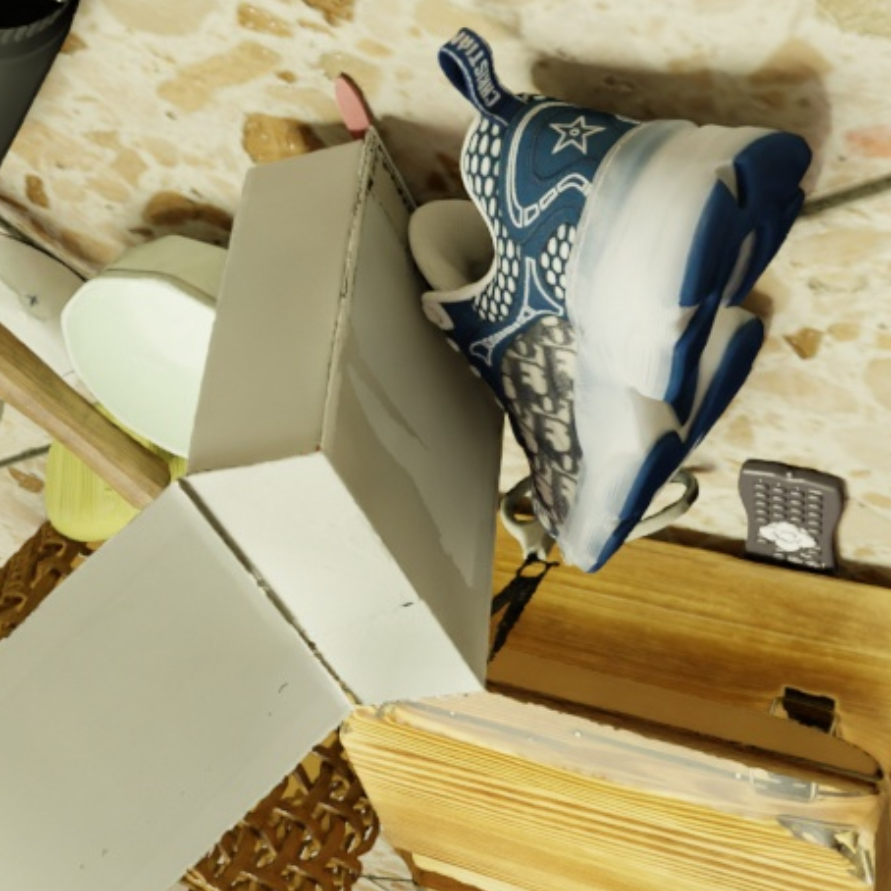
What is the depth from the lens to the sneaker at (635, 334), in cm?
70.4
